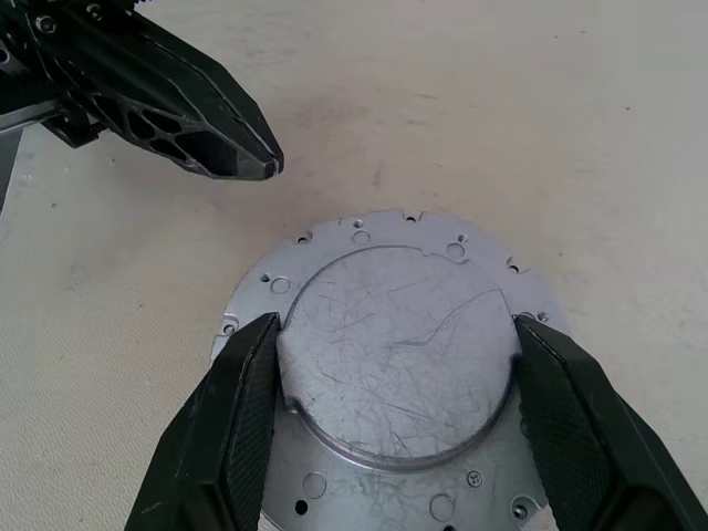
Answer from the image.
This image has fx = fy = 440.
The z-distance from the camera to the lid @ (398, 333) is 10 cm.
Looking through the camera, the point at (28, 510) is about 12 cm away.
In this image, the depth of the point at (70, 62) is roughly 11 cm.
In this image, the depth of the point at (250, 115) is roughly 11 cm.
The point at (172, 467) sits 6 cm from the camera.
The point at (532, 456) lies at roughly 9 cm from the camera.
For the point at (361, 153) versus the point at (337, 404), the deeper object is the point at (361, 153).
